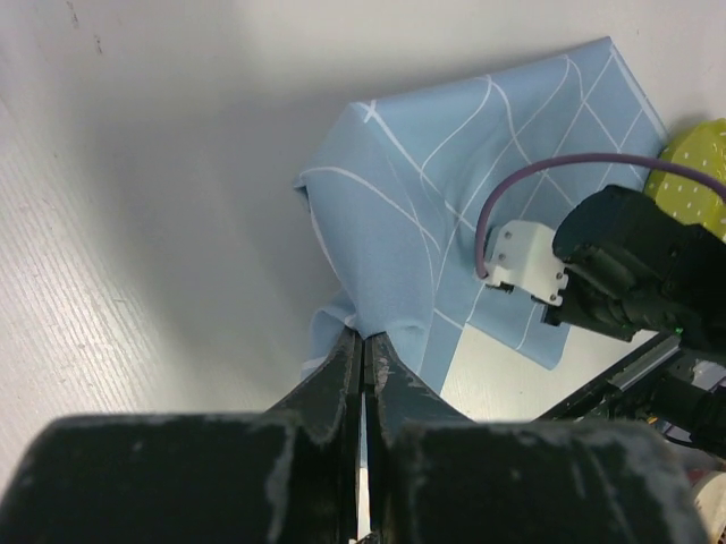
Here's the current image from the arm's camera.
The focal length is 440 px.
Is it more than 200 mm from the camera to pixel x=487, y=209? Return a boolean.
true

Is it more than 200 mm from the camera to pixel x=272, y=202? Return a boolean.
true

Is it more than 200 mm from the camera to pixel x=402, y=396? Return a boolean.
false

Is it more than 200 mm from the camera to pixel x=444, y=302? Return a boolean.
true

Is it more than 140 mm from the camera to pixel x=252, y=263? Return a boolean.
true

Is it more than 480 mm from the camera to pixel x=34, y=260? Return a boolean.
false

